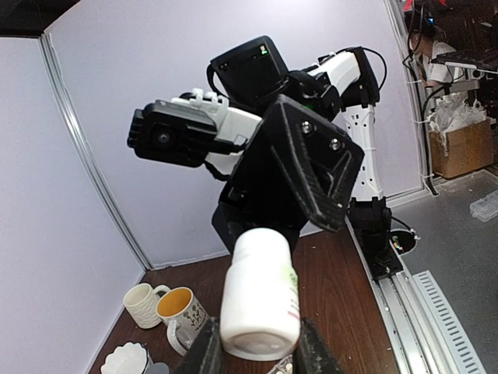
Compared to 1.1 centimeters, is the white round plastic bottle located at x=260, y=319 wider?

Yes

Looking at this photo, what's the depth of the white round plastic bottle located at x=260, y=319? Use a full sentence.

The white round plastic bottle located at x=260, y=319 appears at a camera distance of 2.9 inches.

